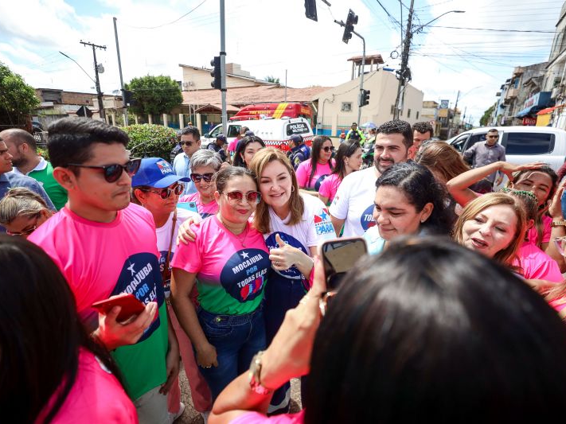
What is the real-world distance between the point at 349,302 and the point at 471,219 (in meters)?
1.70

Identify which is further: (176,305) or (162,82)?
(162,82)

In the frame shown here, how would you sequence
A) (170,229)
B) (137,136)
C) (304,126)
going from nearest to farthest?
(170,229), (137,136), (304,126)

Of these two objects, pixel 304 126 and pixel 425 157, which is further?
pixel 304 126

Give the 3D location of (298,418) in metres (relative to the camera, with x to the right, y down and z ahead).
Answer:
(0.04, 0.54, 0.78)

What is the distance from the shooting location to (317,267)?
0.94 metres

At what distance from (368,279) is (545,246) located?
3.18 m

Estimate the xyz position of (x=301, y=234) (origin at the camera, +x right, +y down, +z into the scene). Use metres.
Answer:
(0.14, 0.17, 2.22)

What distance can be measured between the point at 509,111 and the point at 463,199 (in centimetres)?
6265

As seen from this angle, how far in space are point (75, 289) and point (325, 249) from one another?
1196 millimetres

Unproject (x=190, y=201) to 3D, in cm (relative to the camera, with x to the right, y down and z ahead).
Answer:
(-100, -11, 323)

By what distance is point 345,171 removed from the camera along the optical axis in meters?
4.49

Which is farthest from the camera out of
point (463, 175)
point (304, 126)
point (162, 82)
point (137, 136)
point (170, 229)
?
point (162, 82)

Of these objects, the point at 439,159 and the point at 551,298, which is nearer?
the point at 551,298

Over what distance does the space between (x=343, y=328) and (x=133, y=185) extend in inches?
86.8

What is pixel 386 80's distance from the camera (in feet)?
94.8

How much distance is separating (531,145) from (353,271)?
9.78 m

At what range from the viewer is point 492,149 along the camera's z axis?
7.03 meters

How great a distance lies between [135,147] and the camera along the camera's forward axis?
10292 mm

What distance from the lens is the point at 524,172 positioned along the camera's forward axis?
295 cm

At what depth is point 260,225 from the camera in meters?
2.17

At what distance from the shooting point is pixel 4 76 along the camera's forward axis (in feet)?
59.2

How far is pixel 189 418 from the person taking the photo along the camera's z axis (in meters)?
2.44
